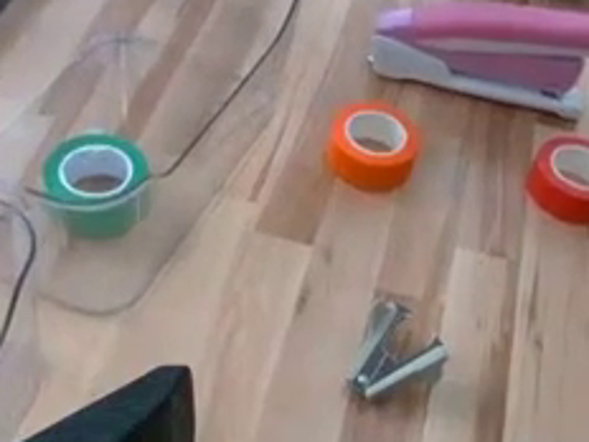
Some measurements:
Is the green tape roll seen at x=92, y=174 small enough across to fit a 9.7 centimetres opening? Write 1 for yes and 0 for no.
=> 1
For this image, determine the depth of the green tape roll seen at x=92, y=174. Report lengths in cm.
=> 49.5
